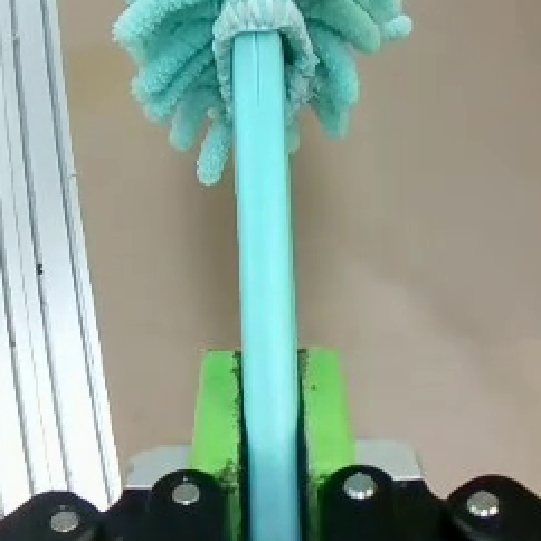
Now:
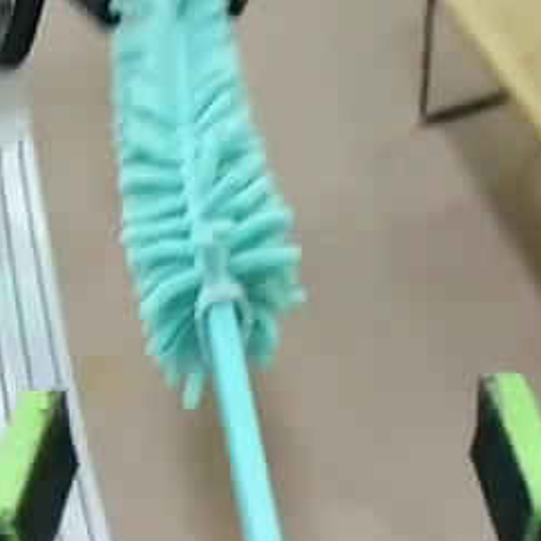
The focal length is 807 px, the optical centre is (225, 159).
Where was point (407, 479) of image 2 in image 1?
[457, 255]
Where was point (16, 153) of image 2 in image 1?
out of view
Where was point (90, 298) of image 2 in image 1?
out of view
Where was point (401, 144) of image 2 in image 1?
out of view
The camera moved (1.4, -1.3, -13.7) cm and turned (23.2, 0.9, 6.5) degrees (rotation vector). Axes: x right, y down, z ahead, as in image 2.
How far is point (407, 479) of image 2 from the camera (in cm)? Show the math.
In image 1: (457, 255)
Lens distortion: too large to triangulate
Depth: about 54.5 cm
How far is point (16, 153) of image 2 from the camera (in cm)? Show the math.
In image 1: out of view, so can't triangulate
Depth: about 102.2 cm
